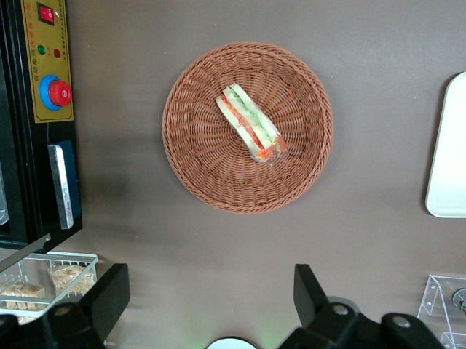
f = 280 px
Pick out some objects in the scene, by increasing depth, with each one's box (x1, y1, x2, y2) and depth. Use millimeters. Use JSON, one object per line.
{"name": "wrapped sandwich", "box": [216, 84, 287, 163], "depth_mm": 412}
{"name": "black toaster oven", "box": [0, 0, 82, 252], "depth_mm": 468}
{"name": "clear acrylic container", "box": [0, 166, 9, 225], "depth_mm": 476}
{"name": "white tray", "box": [426, 73, 466, 218], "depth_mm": 531}
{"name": "brown wicker basket", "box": [162, 42, 333, 214], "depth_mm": 541}
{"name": "packaged bread", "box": [1, 282, 46, 311], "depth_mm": 576}
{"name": "clear acrylic container", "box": [417, 275, 466, 349], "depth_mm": 606}
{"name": "packaged bread", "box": [49, 265, 96, 294], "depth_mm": 629}
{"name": "white wire basket", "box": [0, 252, 98, 324], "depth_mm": 675}

